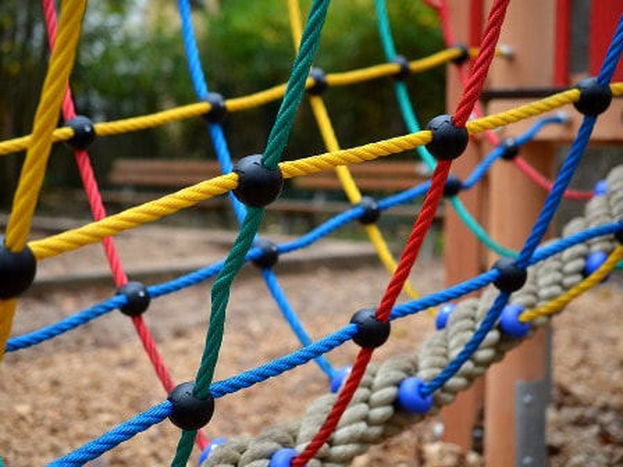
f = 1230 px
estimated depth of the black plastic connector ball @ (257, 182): 4 ft
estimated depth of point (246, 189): 4 ft
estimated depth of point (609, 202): 6 ft
